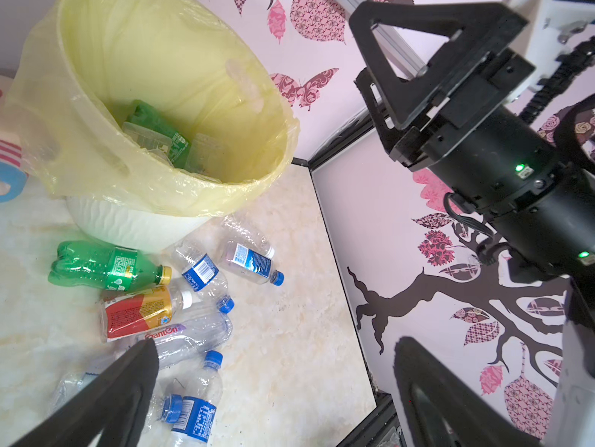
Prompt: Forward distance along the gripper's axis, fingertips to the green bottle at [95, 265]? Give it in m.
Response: Only counting the approach direction, the green bottle at [95, 265] is forward of the fingertip plane by 0.233 m.

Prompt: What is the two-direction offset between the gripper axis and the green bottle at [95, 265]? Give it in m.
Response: The alignment correction needed for the green bottle at [95, 265] in the gripper's own frame is 0.254 m left and 0.141 m down.

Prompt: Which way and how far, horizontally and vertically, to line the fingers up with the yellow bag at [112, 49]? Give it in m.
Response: Getting the TCP in line with the yellow bag at [112, 49] takes 0.207 m left and 0.115 m up.

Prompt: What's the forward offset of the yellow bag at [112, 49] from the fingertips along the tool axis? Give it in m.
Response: Ignoring sideways offset, the yellow bag at [112, 49] is ahead of the fingertips along the approach axis by 0.324 m.

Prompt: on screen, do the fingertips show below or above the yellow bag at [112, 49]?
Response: The fingertips appear below the yellow bag at [112, 49] in the shot.

